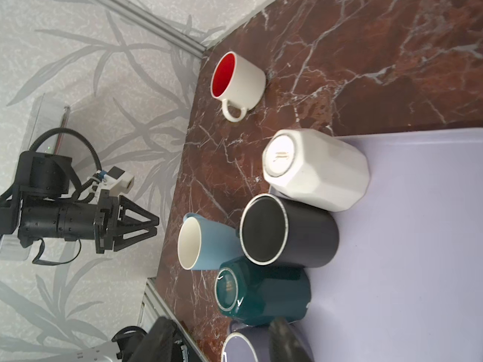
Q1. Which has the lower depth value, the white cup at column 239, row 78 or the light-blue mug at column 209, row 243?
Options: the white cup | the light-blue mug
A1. the light-blue mug

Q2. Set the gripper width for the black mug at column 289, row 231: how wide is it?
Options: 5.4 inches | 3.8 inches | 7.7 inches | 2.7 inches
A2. 2.7 inches

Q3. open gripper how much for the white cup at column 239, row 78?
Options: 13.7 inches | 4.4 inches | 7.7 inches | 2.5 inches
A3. 4.4 inches

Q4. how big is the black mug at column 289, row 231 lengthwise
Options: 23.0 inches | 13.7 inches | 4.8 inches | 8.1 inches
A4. 4.8 inches

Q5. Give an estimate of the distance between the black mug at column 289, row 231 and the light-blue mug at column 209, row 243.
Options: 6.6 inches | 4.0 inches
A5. 6.6 inches

